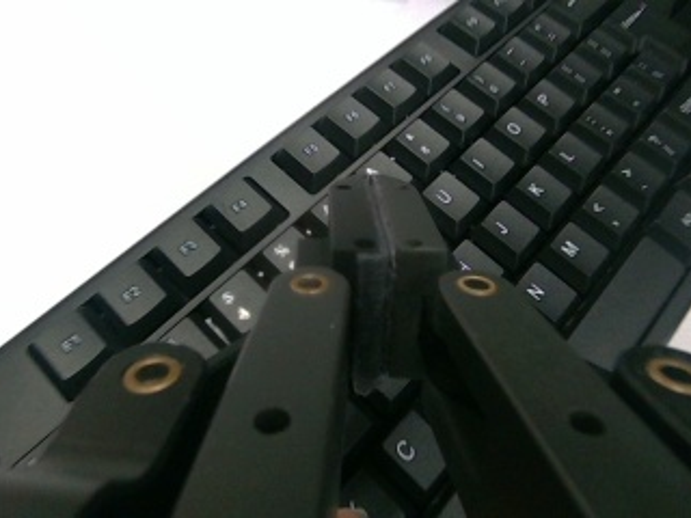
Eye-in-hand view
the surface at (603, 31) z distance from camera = 17.8cm
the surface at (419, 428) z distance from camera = 11.4cm
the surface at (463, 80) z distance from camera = 16.2cm
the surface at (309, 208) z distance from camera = 13.8cm
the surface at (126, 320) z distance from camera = 11.8cm
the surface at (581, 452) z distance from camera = 5.0cm
